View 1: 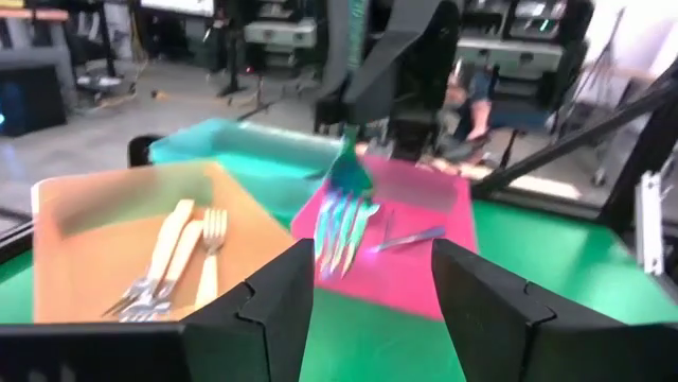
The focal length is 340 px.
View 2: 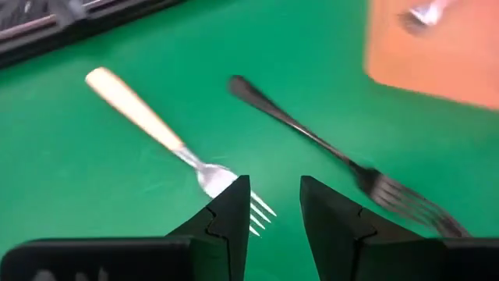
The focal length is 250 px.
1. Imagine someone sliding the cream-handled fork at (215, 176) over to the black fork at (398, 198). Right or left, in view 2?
right
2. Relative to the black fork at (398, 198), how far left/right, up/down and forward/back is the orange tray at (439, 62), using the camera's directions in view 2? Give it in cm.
7.4 to the right, 13.1 up, 5.1 forward
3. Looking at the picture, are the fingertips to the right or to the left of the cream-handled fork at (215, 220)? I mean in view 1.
right
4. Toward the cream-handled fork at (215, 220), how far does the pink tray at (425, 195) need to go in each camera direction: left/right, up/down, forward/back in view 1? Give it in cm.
28.9 to the left, 3.2 down, 10.5 back
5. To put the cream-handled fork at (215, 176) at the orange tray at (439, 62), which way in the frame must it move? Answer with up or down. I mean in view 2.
up
